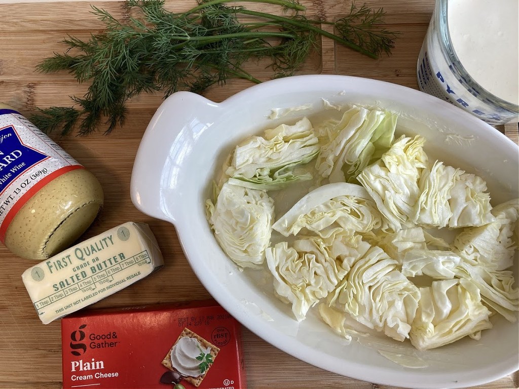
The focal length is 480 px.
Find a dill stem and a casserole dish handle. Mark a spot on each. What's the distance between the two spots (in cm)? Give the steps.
Dill stem: at (311, 29), depth ≈ 45.5 cm
Casserole dish handle: at (163, 154), depth ≈ 39.0 cm
Gap in the image plane ≈ 17.7 cm
Depth gap = 45.5 - 39.0 = 6.5 cm
Distance = √(gap in the image plane² + depth gap²) = √(17.7² + 6.5²) = 18.9 cm
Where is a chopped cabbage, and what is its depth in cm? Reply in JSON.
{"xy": [331, 210], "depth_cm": 43.6}
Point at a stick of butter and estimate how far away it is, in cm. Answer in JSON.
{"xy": [92, 270], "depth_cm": 43.8}
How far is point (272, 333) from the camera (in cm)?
40.4
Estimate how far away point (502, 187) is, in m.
0.428
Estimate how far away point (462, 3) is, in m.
0.382
